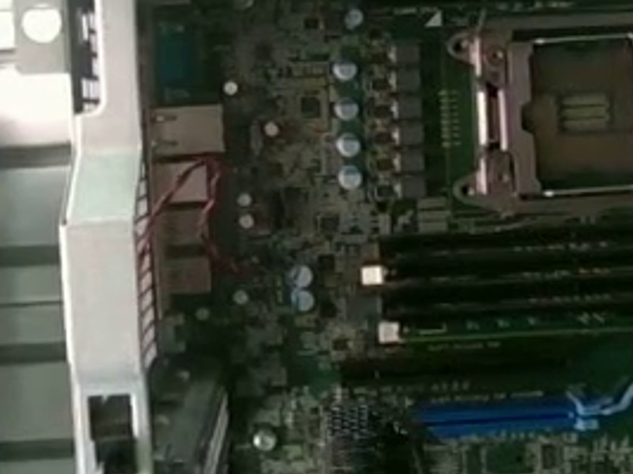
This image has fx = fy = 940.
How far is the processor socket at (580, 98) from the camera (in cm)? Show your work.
True size ≈ 7.5 cm
Endpoints: (578, 17), (585, 212)
Size in pixels = √((585 − 578)² + (212 − 17)²) = 195 px
Distance from the camera = focal length × true size ÷ size in pixels = 940 × 7.5 ÷ 195 = 36.2 cm
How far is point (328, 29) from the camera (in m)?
0.36
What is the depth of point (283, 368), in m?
0.36
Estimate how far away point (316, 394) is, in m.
0.36
